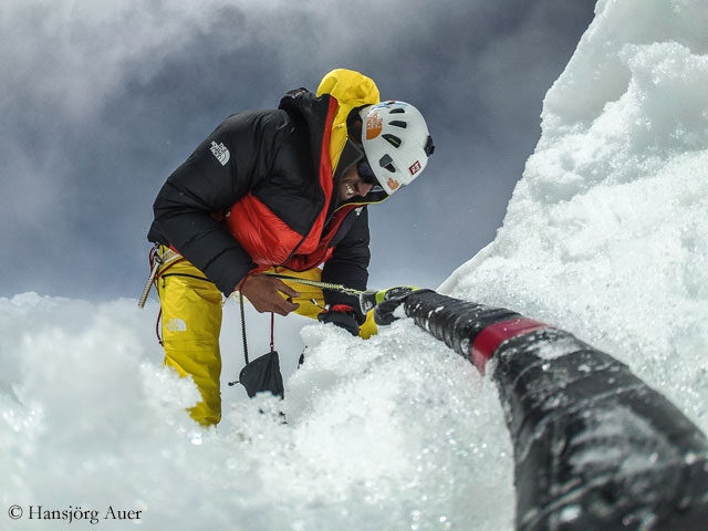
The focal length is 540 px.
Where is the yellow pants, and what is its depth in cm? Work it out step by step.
Position in the image: (206, 326)
Edge pixels: (164, 342), (372, 313)
Apparent size = sqrt((372 - 164)**2 + (342 - 313)**2) = 210 px
Actual size ~ 59.5 cm
Depth = focal length * actual size / apparent size = 540 * 59.5 / 210 = 153.0 cm
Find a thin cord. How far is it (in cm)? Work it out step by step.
Position in the image: (243, 326)
Edge pixels: (240, 292), (247, 364)
Apparent size = sqrt((247 - 240)**2 + (364 - 292)**2) = 72 px
Actual size ~ 21.9 cm
Depth = focal length * actual size / apparent size = 540 * 21.9 / 72 = 164.2 cm
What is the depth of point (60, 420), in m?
0.775
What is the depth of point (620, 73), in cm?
195.3
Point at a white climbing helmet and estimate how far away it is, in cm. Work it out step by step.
Position in the image: (395, 143)
Edge pixels: (388, 101), (403, 186)
Apparent size = sqrt((403 - 388)**2 + (186 - 101)**2) = 86 px
Actual size ~ 27.2 cm
Depth = focal length * actual size / apparent size = 540 * 27.2 / 86 = 170.8 cm
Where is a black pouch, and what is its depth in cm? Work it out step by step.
Position in the image: (262, 375)
Edge pixels: (239, 383), (279, 370)
Apparent size = sqrt((279 - 239)**2 + (383 - 370)**2) = 42 px
Actual size ~ 11.9 cm
Depth = focal length * actual size / apparent size = 540 * 11.9 / 42 = 153.0 cm
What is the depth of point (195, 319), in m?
1.542
